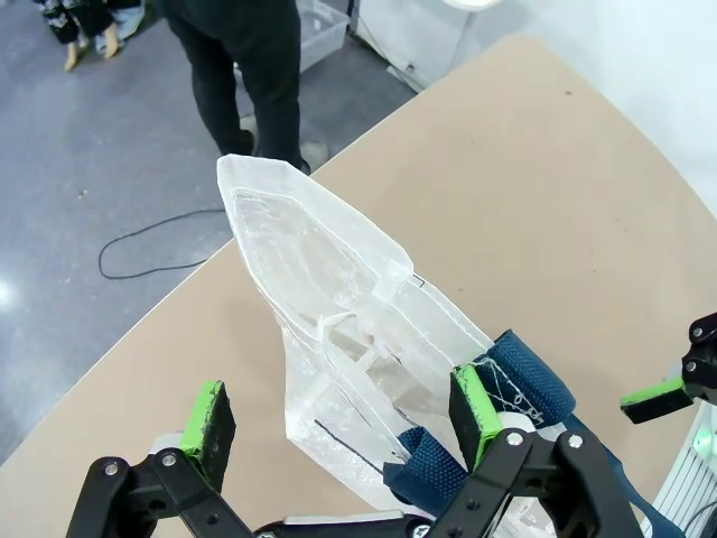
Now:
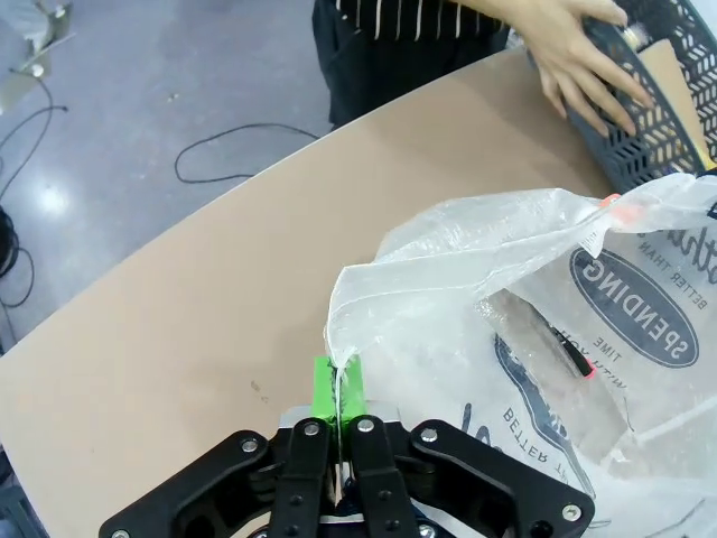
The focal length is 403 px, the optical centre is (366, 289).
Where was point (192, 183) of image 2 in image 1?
[119, 280]
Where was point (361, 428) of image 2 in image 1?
on the gripper
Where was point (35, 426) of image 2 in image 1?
out of view
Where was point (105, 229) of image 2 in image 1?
[43, 337]
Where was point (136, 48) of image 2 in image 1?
[45, 145]
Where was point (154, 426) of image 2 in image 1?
out of view
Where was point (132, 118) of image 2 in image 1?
[50, 220]
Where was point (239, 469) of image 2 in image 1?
on the gripper
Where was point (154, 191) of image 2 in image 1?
[80, 294]
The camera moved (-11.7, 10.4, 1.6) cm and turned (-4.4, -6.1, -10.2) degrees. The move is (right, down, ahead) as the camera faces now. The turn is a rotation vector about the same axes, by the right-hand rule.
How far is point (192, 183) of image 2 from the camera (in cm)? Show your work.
Match in image 1: (119, 280)
Lens distortion: too large to triangulate
Estimated depth ≈ 131.8 cm
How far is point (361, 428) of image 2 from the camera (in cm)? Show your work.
Match in image 1: it moves with the camera, so can't triangulate
Estimated depth ≈ 10.8 cm
